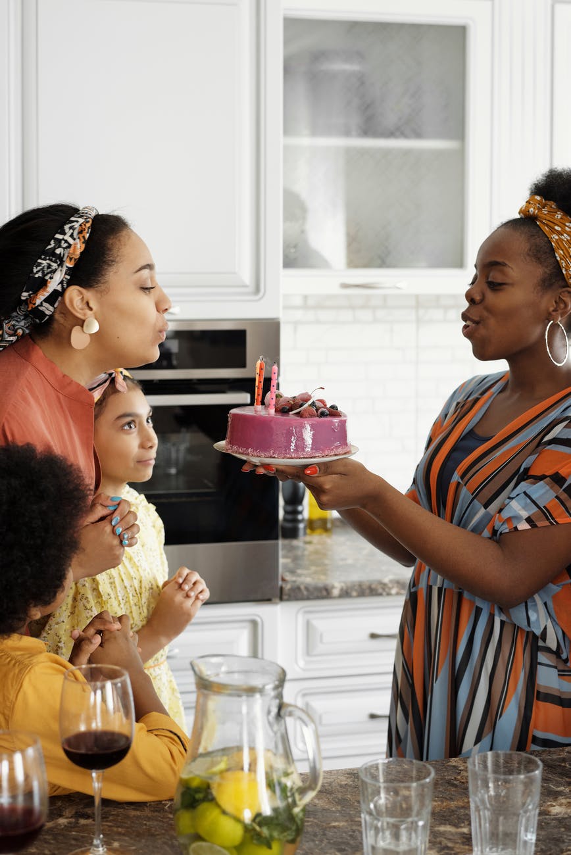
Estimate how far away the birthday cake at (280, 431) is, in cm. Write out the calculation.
Edges: (226, 434), (348, 434)
True span: about 20.4 cm
Apparent span = 348 - 226 = 122 px
Focal length: about 980 px
Depth = focal length * true span / apparent span = 980 * 20.4 / 122 = 163.9 cm
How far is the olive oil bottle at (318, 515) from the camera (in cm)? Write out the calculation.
Edges: (311, 493), (309, 534)
True span: about 13.5 cm
Apparent span = sqrt((311 - 309)^2 + (534 - 493)^2) = 41 px
Depth = focal length * true span / apparent span = 980 * 13.5 / 41 = 322.7 cm
